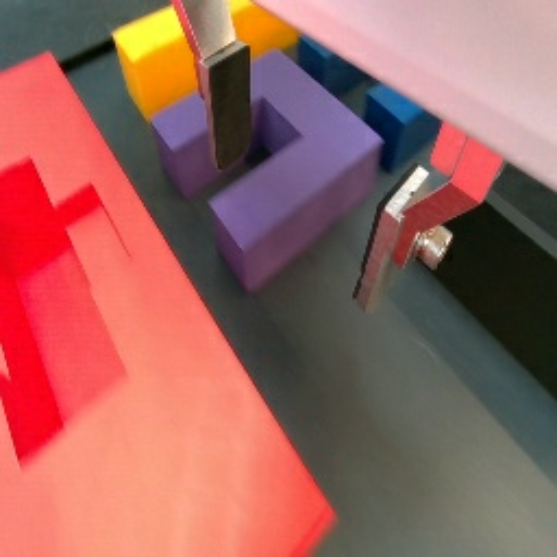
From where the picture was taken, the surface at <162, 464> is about 97 millimeters away.
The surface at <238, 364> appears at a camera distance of 110 millimeters.
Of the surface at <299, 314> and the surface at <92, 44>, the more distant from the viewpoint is the surface at <92, 44>.
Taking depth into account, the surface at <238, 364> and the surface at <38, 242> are 137 millimeters apart.
